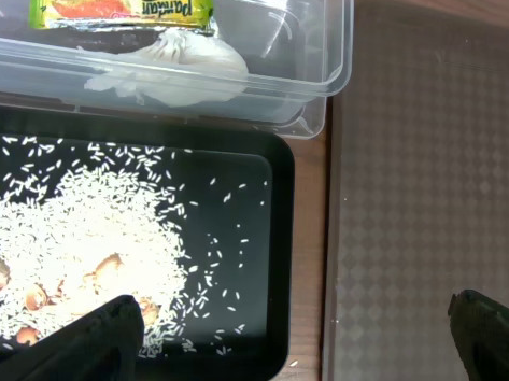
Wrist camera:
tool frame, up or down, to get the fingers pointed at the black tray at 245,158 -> down
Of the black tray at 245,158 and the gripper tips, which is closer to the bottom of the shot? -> the gripper tips
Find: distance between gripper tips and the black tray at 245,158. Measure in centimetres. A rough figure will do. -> 22
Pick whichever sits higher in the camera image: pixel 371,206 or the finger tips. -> pixel 371,206
